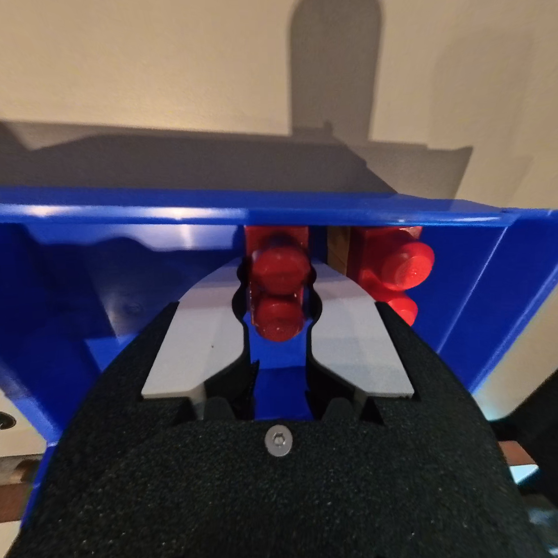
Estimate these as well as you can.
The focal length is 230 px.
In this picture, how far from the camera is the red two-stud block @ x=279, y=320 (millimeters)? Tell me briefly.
From the viewpoint of this photo, the red two-stud block @ x=279, y=320 is 114 millimeters away.

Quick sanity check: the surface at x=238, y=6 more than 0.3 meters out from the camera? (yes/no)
No.

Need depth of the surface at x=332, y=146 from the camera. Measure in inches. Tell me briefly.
Looking through the camera, the surface at x=332, y=146 is about 6.1 inches away.

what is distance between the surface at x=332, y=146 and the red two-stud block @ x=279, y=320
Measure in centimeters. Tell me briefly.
The surface at x=332, y=146 and the red two-stud block @ x=279, y=320 are 12.0 centimeters apart.

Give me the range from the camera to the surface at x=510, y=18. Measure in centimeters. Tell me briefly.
The surface at x=510, y=18 appears at a camera distance of 13.2 centimeters.

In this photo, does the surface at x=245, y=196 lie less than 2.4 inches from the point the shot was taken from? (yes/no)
No.

